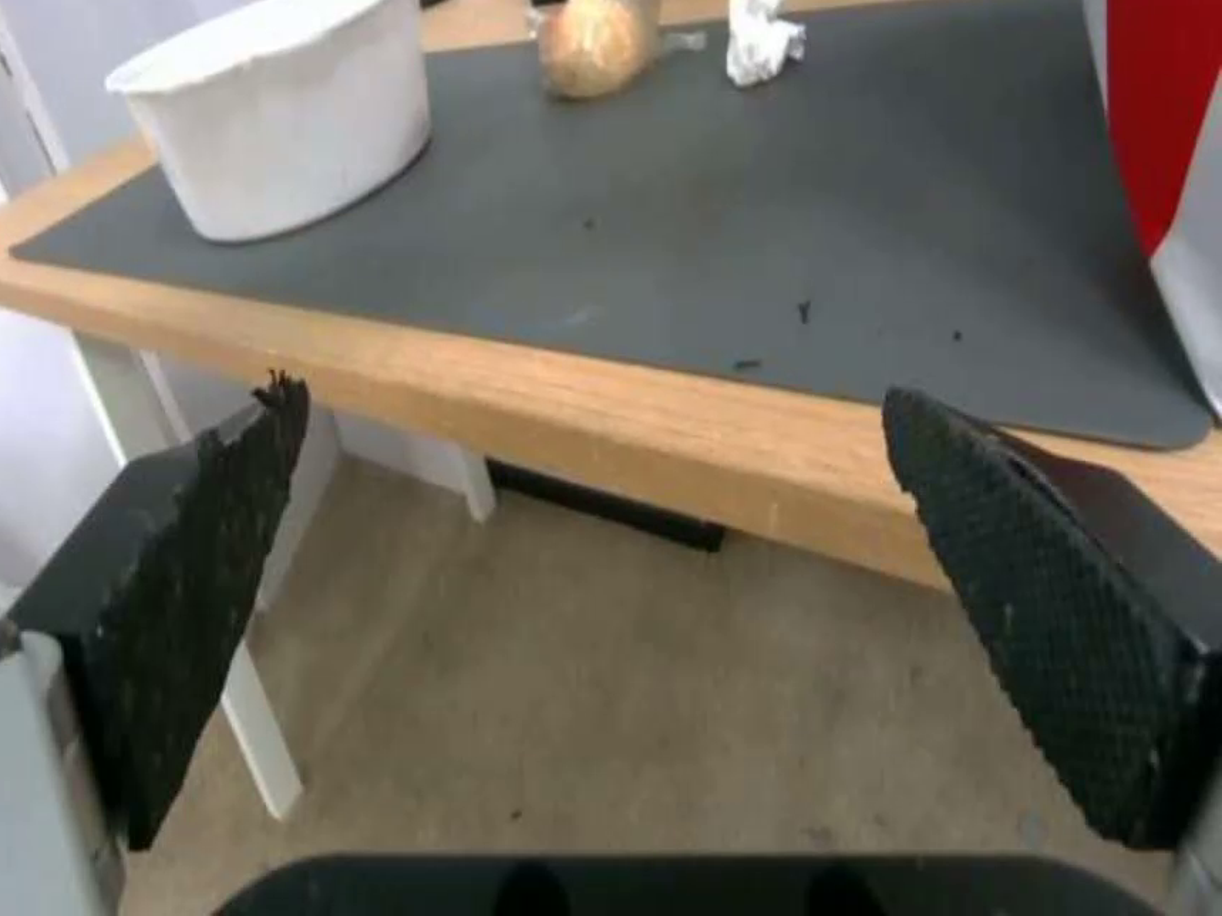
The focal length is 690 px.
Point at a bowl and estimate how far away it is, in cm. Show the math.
Position in the image: (283, 107)
Edge pixels: (160, 161), (424, 56)
Size in pixels = sqrt((424 - 160)^2 + (161 - 56)^2) = 284 px
Real size: about 19.0 cm
Depth = focal length * real size / size in pixels = 690 * 19.0 / 284 = 46.2 cm
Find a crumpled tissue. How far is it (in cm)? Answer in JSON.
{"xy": [760, 36], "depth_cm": 45.7}
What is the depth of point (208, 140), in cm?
43.6
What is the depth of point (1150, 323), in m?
0.235
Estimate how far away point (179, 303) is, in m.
0.440
